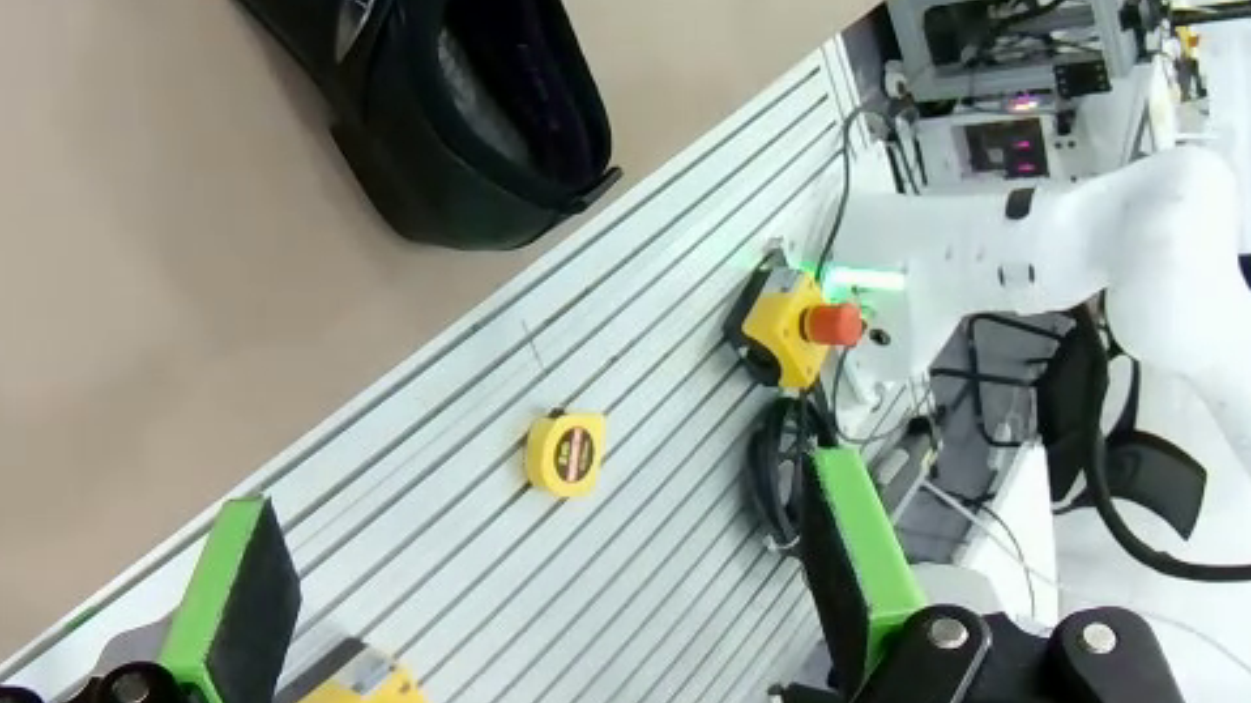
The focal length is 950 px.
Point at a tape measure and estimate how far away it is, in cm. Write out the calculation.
Pixel: (565, 442)
Edge pixels: (561, 494), (566, 414)
Size in the image = sqrt((566 - 561)^2 + (494 - 414)^2) = 80 px
True size: about 5.7 cm
Depth = focal length * true size / size in the image = 950 * 5.7 / 80 = 67.7 cm
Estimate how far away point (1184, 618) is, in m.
2.202
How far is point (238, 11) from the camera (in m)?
0.362
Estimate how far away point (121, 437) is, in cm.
32.4
